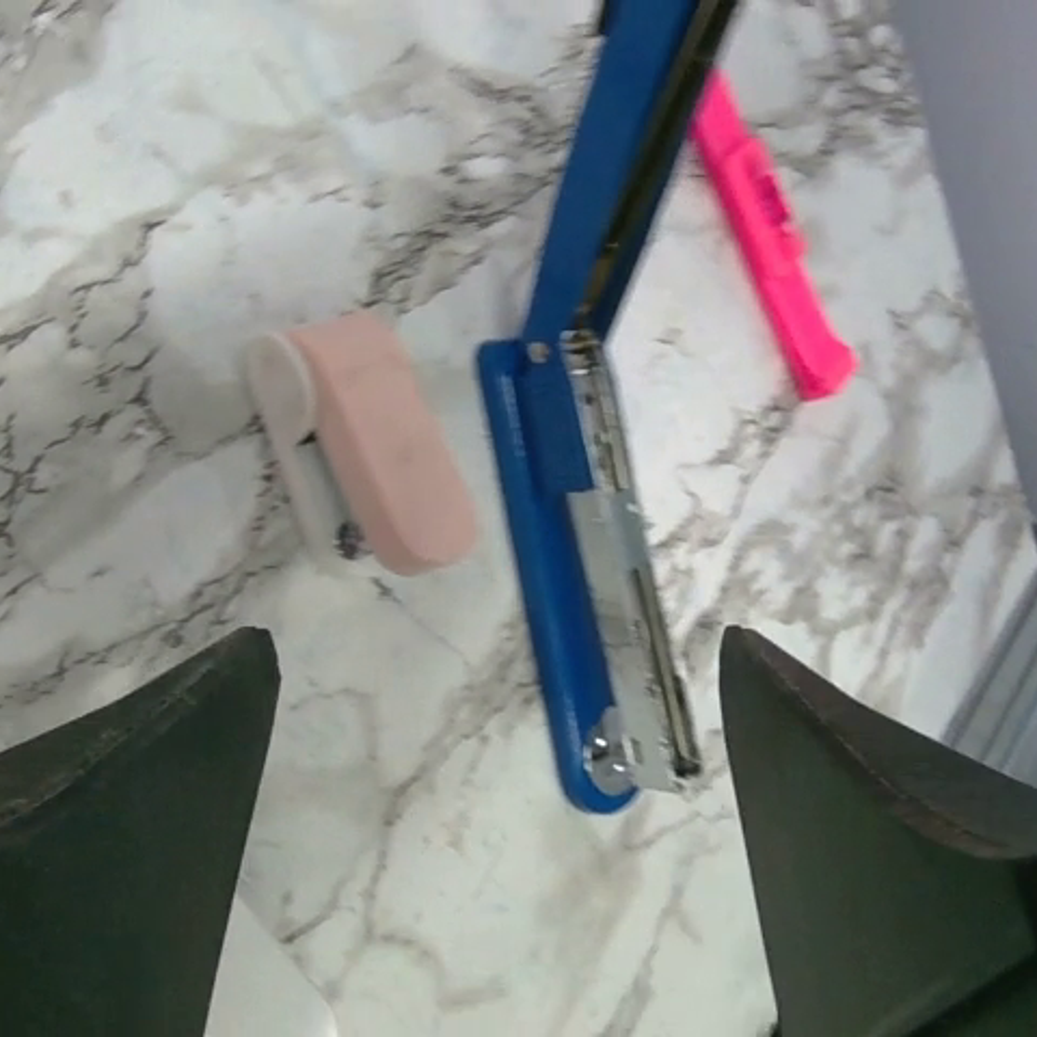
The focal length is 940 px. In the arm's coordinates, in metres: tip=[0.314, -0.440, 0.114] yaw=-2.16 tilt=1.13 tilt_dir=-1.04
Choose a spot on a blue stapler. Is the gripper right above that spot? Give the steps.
Blue stapler: pixel (623, 733)
Spot straight below the gripper: (225, 634)
Gap right in the picture ≈ 0.124 m
Gap up in the picture ≈ -0.034 m
Picture right, in the arm's axes = (cos(yaw), sin(yaw)) = (cos(-2.16), sin(-2.16)) = (-0.556, -0.831)
Picture up, in the arm's axes = (-sin(yaw), cos(yaw)) = (0.831, -0.556)
Move = gap right × picture right + gap up × picture up = 0.124 × (-0.556, -0.831) + (-0.034) × (0.831, -0.556) = (-0.097, -0.084) m
Goal = tip + move = (0.314, -0.440) + (-0.097, -0.084) = (0.217, -0.524) m
Length of the move = √((-0.097)² + (-0.084)²) = 0.128 m
Lined up (within 0.02 m)? 0.128 ≥ 0.02, so no
